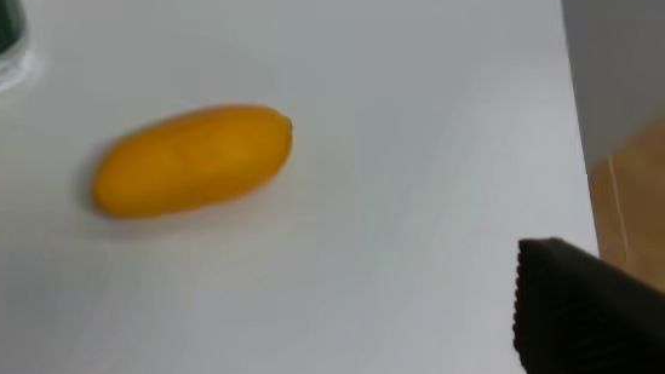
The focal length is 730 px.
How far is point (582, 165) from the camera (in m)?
0.468
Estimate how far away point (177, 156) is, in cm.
37.3
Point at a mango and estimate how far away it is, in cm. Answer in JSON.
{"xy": [191, 159], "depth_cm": 37.3}
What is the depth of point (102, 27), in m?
0.465
